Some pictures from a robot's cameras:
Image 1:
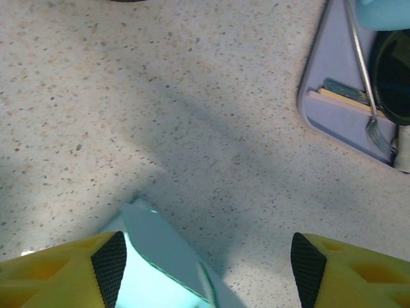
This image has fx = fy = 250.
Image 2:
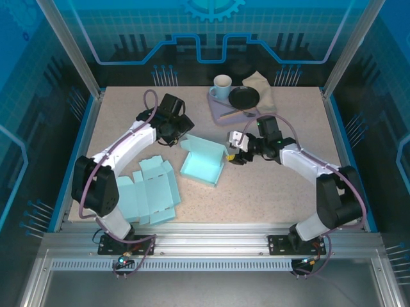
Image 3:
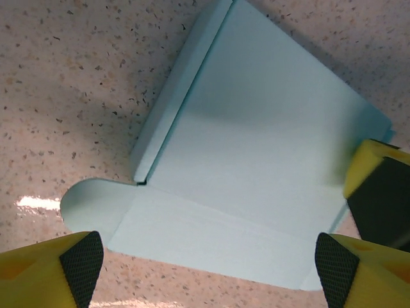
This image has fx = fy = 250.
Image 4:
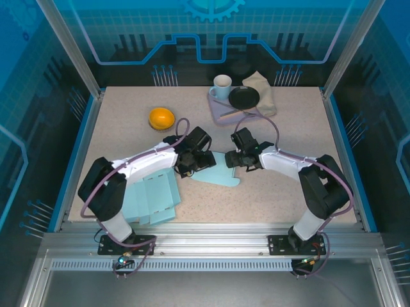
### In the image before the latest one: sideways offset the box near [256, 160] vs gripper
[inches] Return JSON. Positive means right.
{"right_in": 1.1}

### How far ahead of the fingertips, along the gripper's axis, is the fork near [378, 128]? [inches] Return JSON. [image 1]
{"result_in": 11.0}

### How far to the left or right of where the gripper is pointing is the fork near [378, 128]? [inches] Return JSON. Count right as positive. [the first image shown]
{"right_in": 9.9}

